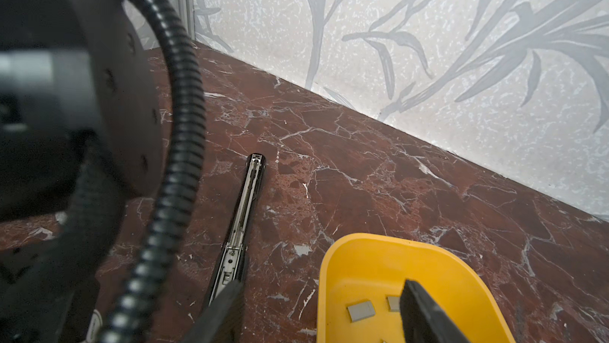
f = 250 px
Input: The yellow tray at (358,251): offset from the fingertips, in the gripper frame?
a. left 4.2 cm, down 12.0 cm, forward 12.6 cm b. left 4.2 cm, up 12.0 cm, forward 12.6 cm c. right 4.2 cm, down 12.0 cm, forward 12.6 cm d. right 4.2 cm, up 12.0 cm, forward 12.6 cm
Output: c
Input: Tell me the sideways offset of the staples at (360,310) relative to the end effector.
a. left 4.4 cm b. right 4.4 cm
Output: b
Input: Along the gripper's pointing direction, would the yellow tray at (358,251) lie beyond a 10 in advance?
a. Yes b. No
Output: b
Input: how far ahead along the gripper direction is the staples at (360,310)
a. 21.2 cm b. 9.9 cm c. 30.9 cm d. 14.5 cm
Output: b
